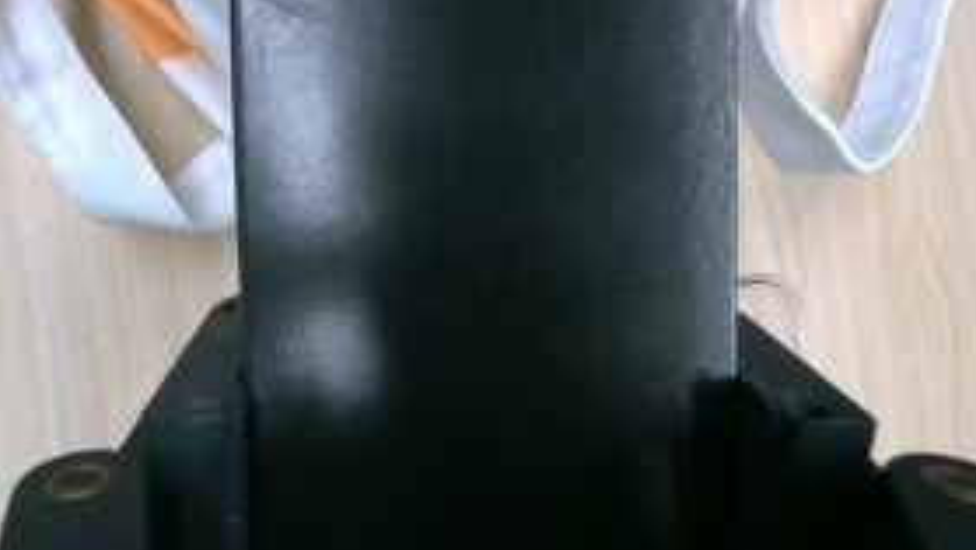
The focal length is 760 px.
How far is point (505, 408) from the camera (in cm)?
7.0
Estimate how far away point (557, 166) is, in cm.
6.7
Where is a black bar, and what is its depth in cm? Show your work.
Pixel: (488, 92)
Endpoints: (246, 297), (732, 297)
Span in the image = 732 - 246 = 486 px
Physical span ≈ 4.5 cm
Depth = focal length × physical span / span in the image = 760 × 4.5 / 486 = 7.0 cm
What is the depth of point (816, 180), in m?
0.287
